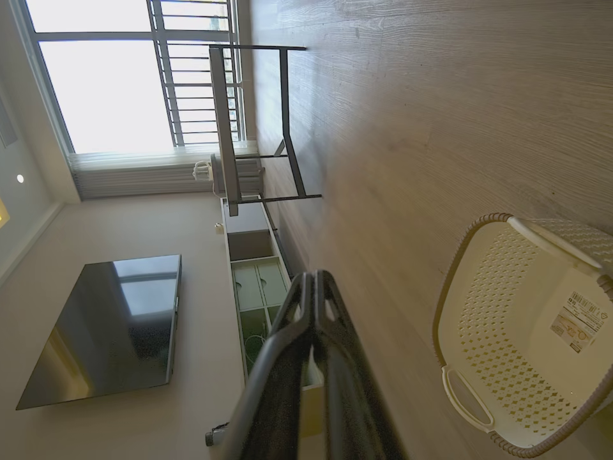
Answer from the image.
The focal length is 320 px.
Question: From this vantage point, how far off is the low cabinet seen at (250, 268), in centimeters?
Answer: About 198.6 cm.

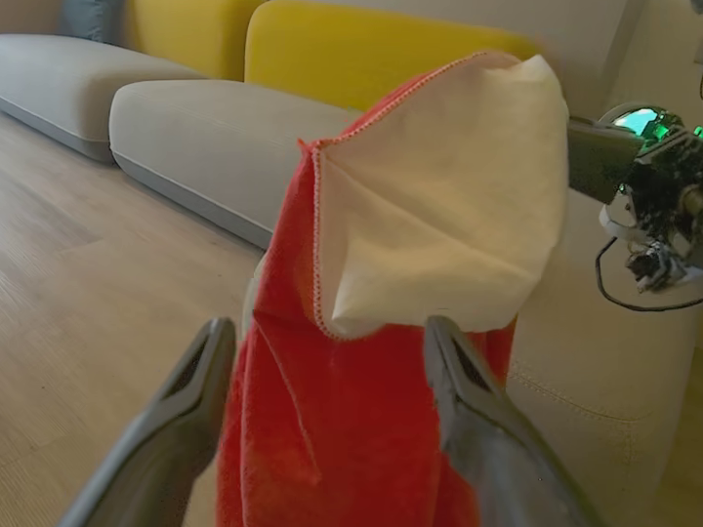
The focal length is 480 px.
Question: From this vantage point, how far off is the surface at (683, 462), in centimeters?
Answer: About 91.8 cm.

